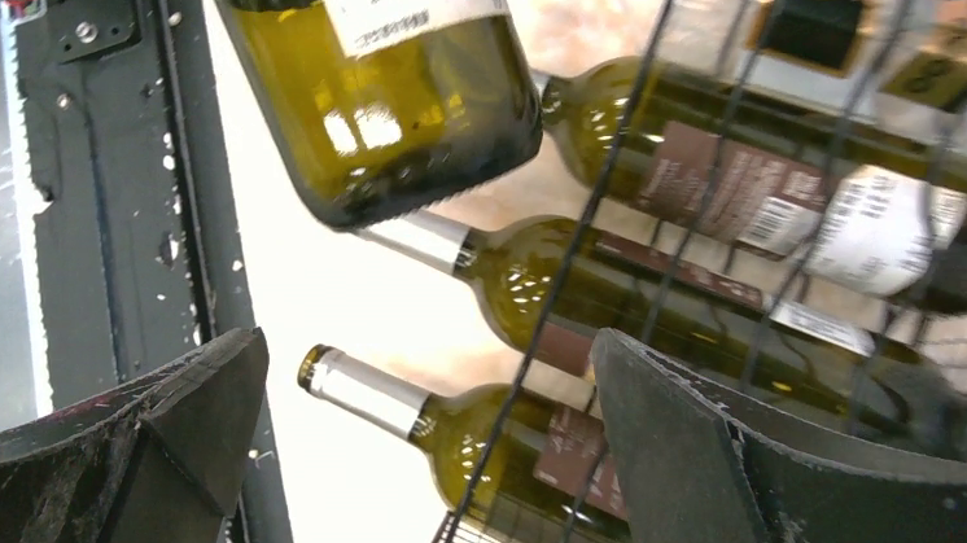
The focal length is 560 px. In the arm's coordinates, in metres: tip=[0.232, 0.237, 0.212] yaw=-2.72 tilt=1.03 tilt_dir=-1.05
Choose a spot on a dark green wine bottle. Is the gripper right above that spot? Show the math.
Dark green wine bottle: at (873, 253)
Where the gripper would land: (479, 347)
Gap right in the picture ≈ 0.180 m
Gap up in the picture ≈ 0.041 m
Picture right, in the arm's axes = (cos(yaw), sin(yaw)) = (cos(-2.72), sin(-2.72)) = (-0.912, -0.409)
Picture up, in the arm's axes = (-sin(yaw), cos(yaw)) = (0.409, -0.912)
Move = gap right × picture right + gap up × picture up = 0.180 × (-0.912, -0.409) + 0.041 × (0.409, -0.912) = (-0.147, -0.111) m
Goal = tip + move = (0.232, 0.237) + (-0.147, -0.111) = (0.085, 0.126) m
Distance to move = √((-0.147)² + (-0.111)²) = 0.184 m
Lined up (within 0.02 m)? 0.184 ≥ 0.02, so no
